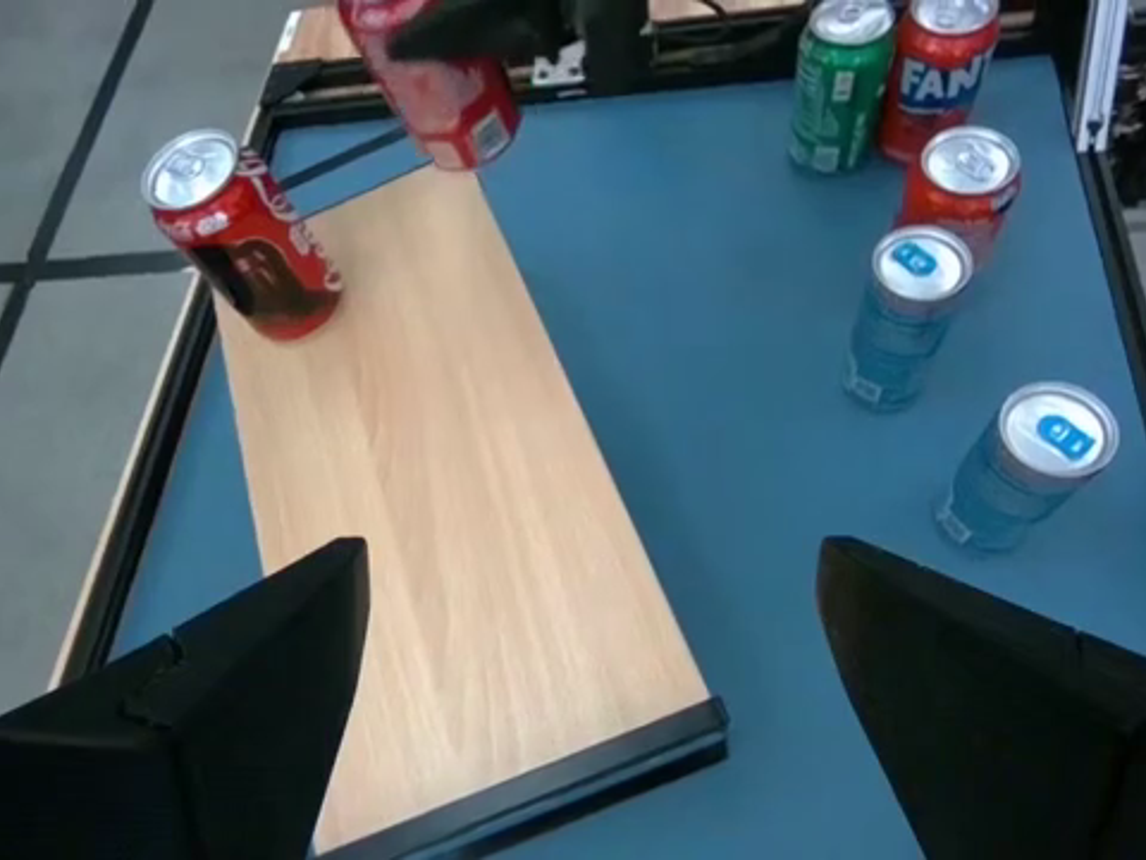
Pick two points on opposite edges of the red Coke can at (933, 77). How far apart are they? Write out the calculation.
Actual size ≈ 6.3 cm
Endpoints: (892, 70), (978, 86)
Apparent size = √((978 − 892)² + (86 − 70)²) = 87 px
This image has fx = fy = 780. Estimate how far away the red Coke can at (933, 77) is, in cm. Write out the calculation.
Distance = focal length × actual size / apparent size = 780 × 6.3 / 87 = 56.5 cm
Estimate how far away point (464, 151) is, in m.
0.398
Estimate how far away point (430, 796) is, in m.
0.359
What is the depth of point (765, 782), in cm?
47.9
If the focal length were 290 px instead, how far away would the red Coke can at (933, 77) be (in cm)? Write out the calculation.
Distance = focal length × actual size / apparent size = 290 × 6.3 / 87 = 21.0 cm
